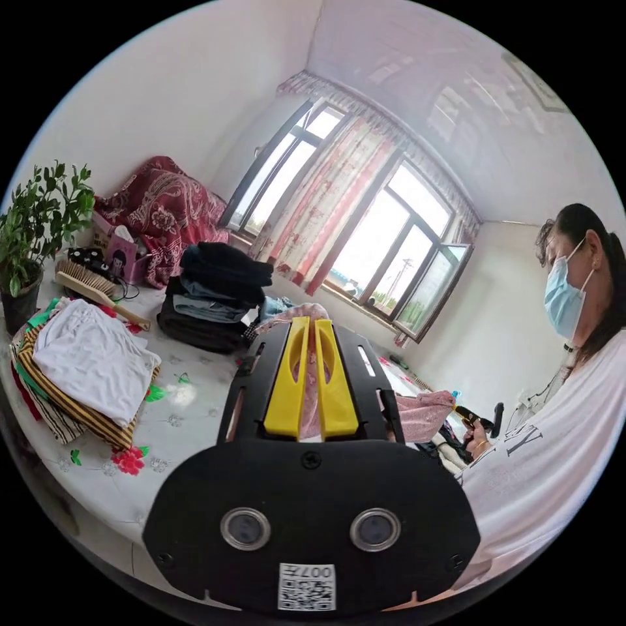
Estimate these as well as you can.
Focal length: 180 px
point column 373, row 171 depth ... 6.5 feet.
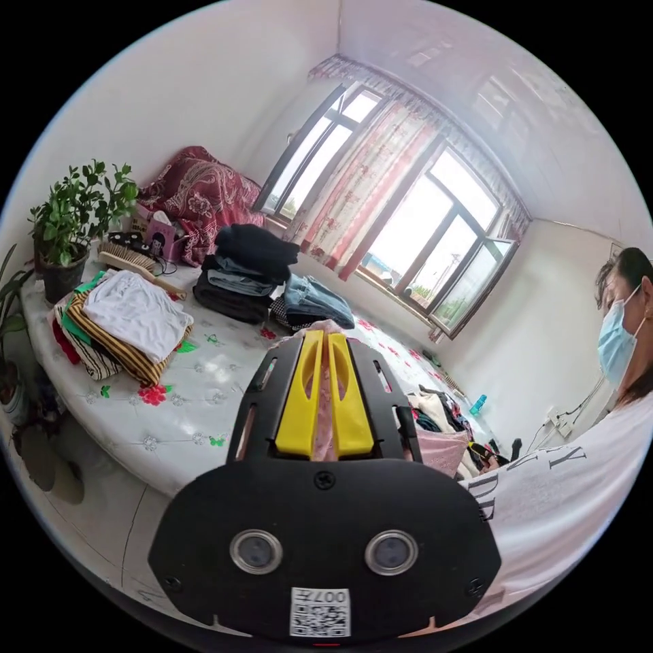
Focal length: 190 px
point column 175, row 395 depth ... 1.6 feet.
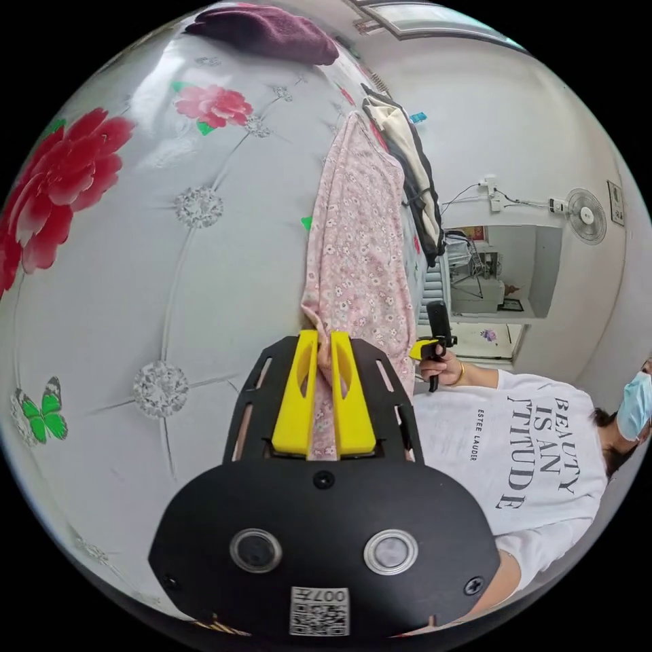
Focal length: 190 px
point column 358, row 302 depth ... 0.9 feet.
